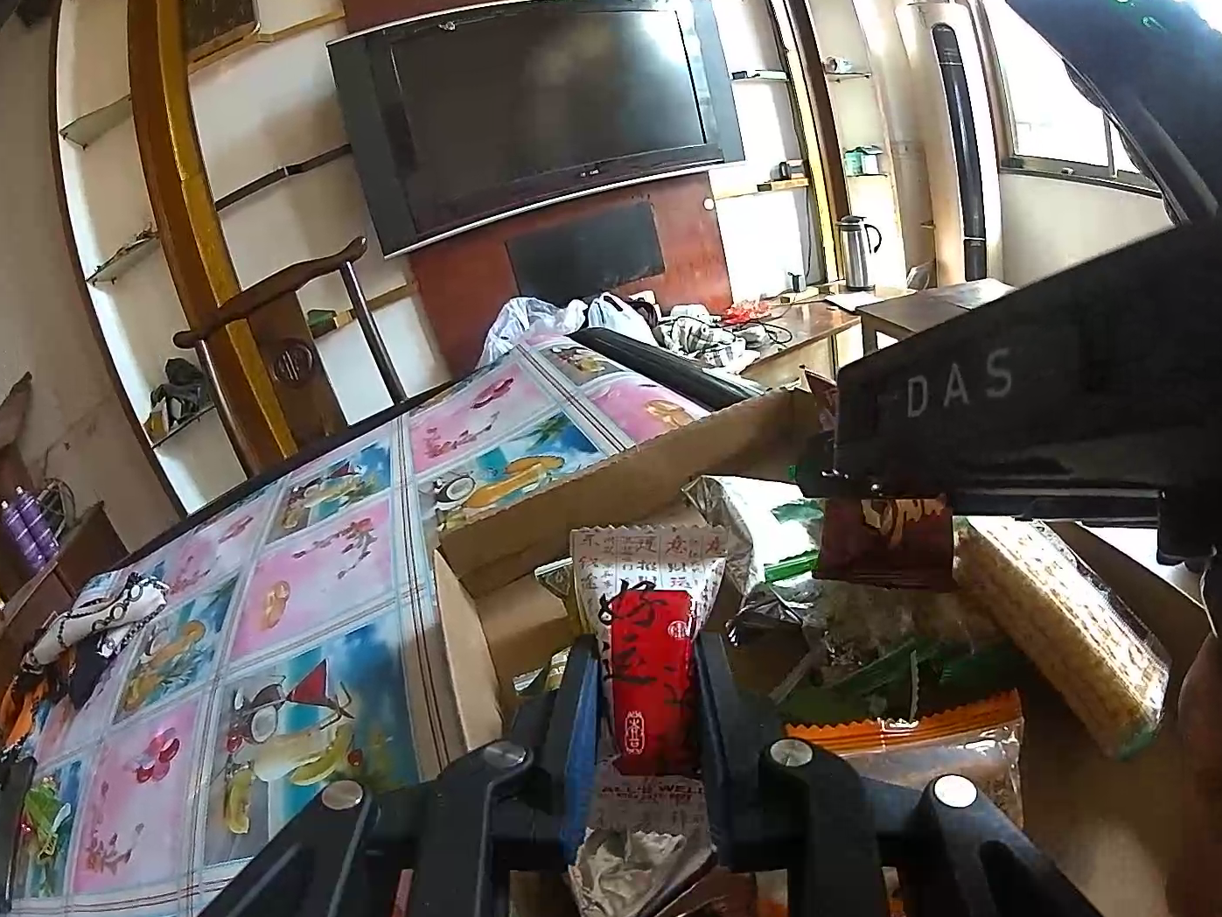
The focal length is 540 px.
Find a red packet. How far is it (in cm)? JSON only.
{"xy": [652, 624], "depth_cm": 11.3}
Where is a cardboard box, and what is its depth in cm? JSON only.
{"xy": [497, 616], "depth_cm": 24.0}
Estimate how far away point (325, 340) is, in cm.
127.7
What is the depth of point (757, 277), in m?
1.964
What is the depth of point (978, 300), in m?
1.325
